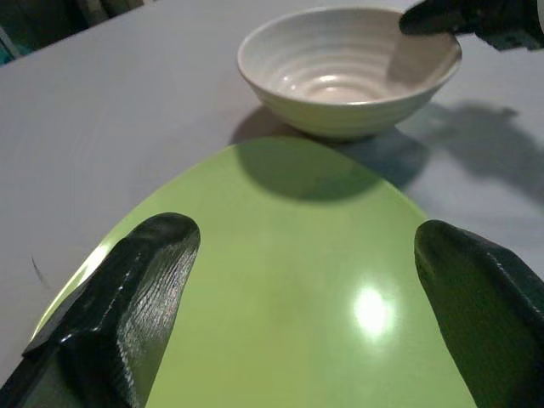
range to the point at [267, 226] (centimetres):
22.8
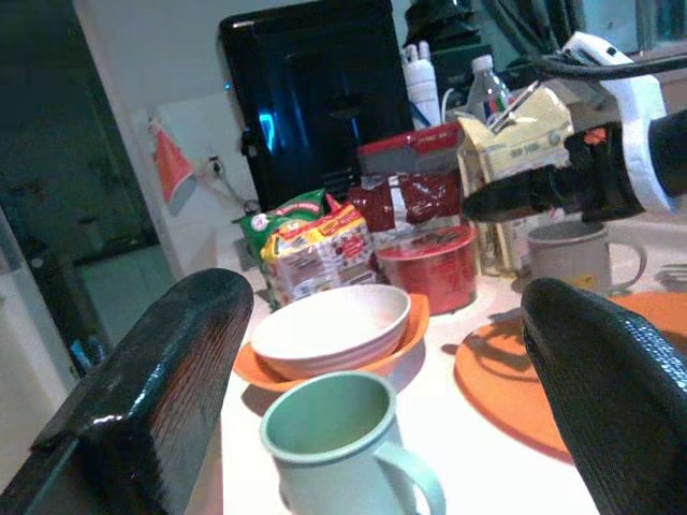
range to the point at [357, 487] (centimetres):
23.9
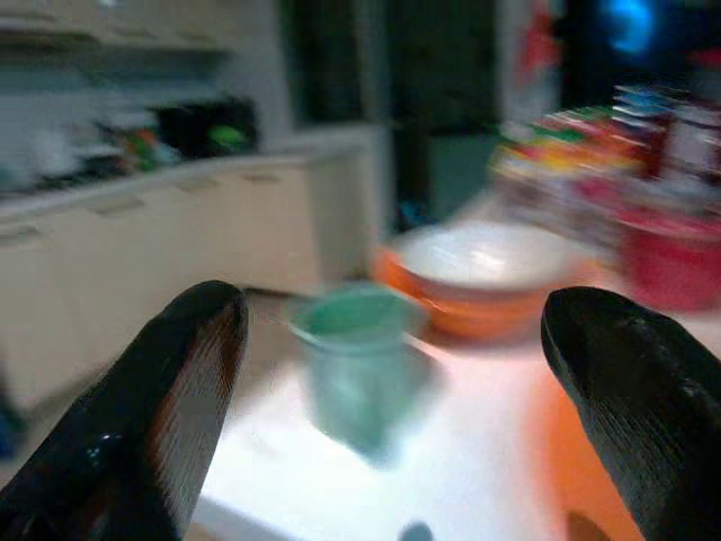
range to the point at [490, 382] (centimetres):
33.5
